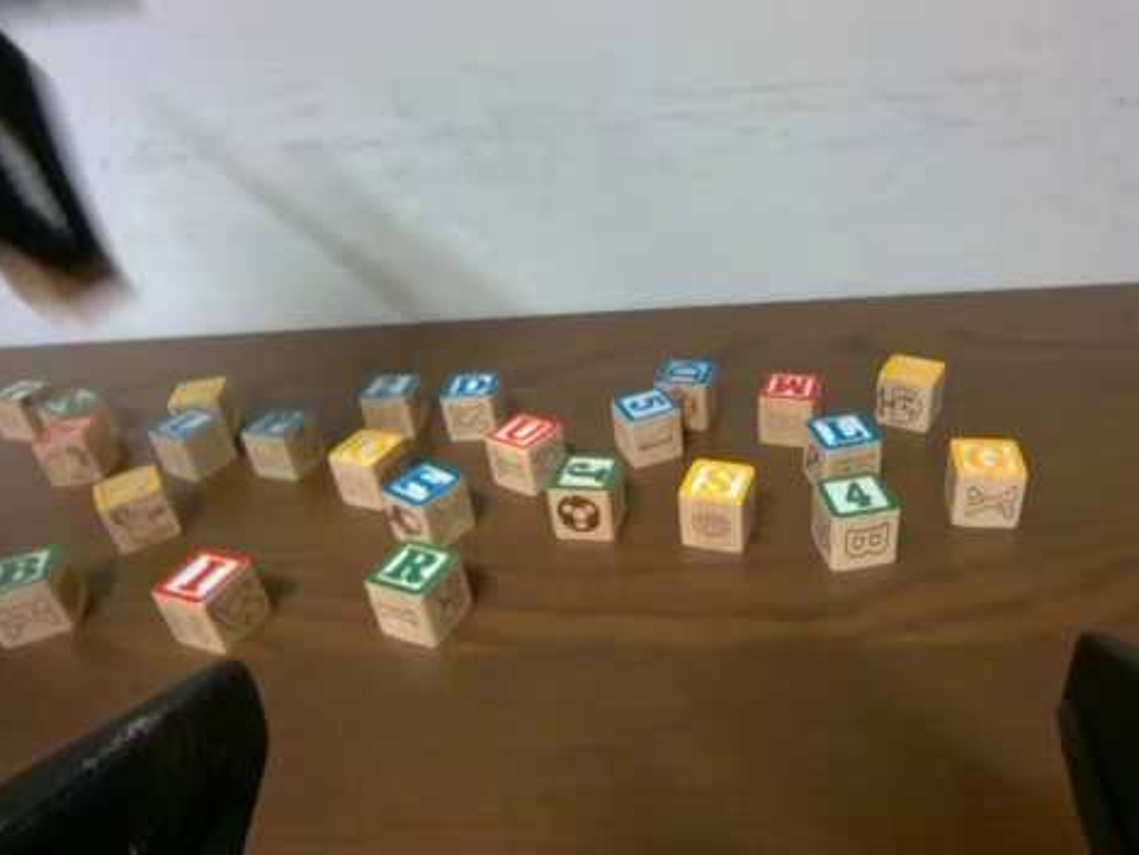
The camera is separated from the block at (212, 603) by 327 mm.
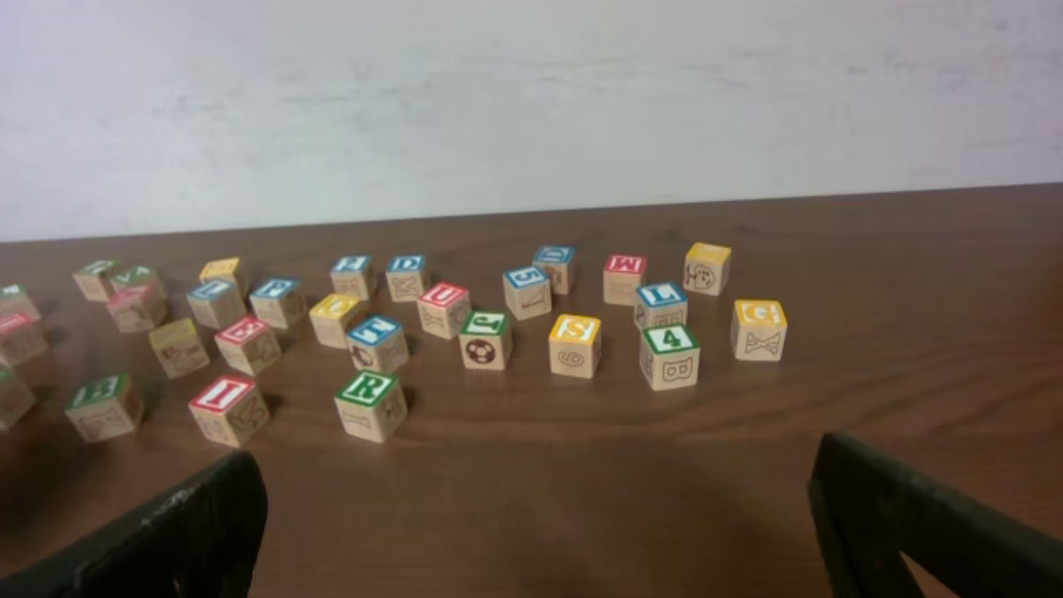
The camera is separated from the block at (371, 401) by 320 mm.
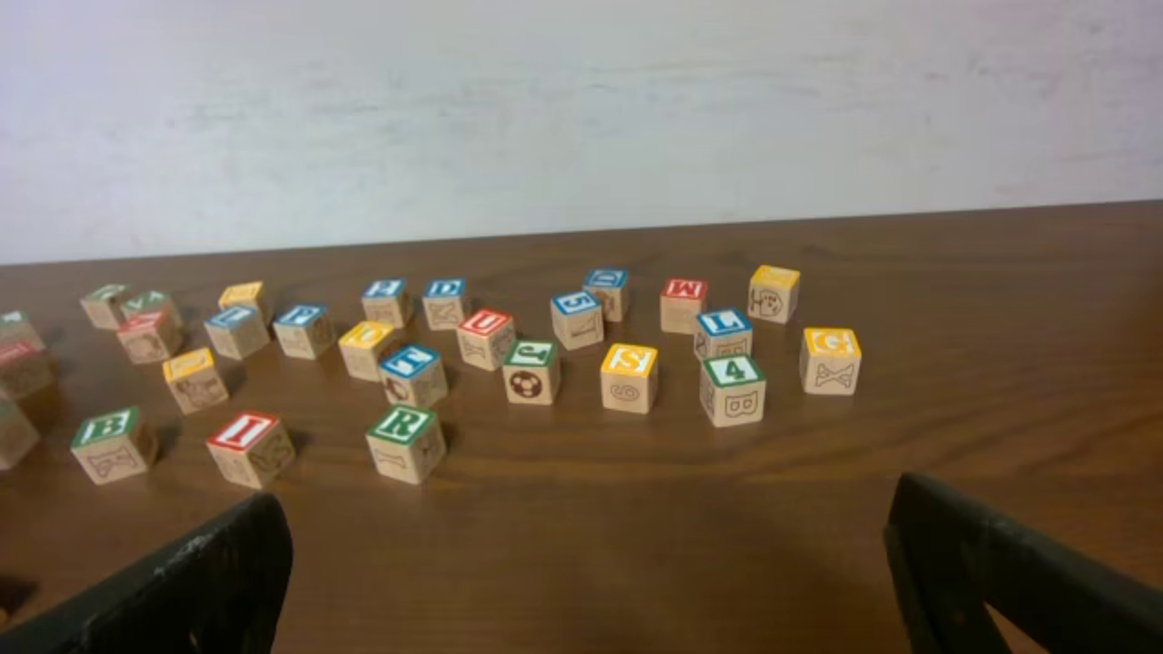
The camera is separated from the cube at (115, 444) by 344 mm.
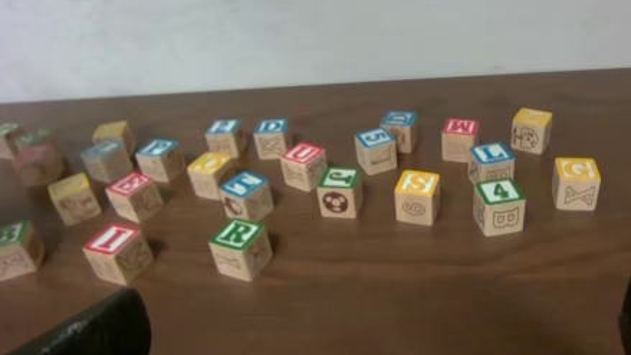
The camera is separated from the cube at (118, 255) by 327 mm.
